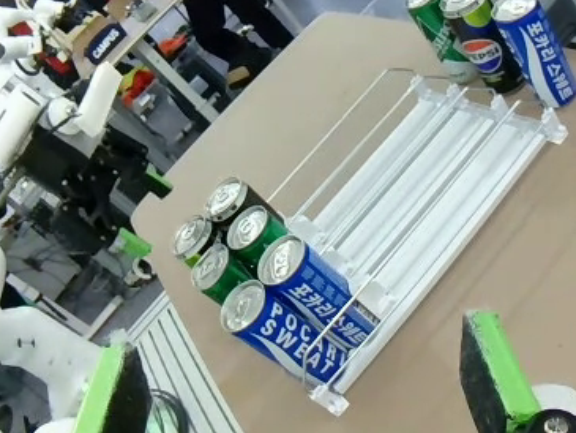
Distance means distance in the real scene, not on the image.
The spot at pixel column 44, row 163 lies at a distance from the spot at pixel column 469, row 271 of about 43.5 cm.
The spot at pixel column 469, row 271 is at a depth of 54.9 cm.
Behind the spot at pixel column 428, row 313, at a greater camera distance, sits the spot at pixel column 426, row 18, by 11.2 cm.
